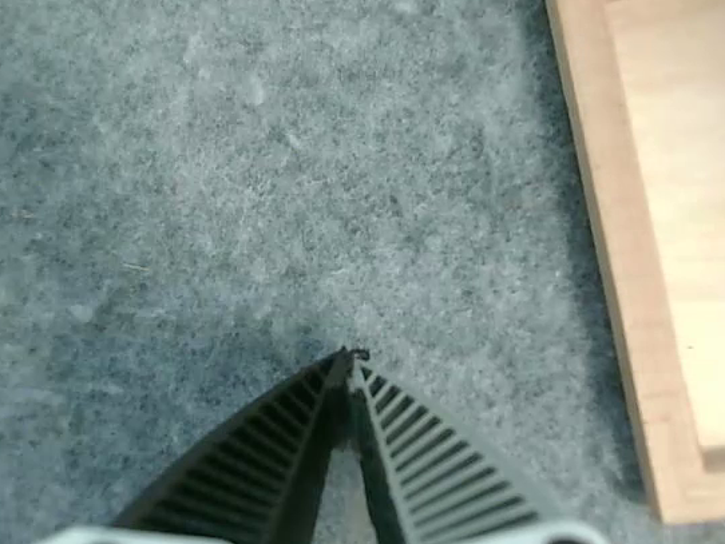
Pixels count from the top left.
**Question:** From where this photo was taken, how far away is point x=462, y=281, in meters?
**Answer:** 0.133 m

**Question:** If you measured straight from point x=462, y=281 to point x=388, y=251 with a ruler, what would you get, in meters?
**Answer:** 0.018 m

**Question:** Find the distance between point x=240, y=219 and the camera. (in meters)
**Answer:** 0.143 m

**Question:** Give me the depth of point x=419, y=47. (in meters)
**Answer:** 0.141 m

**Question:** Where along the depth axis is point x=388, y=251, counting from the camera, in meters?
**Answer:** 0.137 m

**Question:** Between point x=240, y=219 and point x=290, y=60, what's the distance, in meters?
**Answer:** 0.040 m

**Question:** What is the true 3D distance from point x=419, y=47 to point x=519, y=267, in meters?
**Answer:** 0.056 m

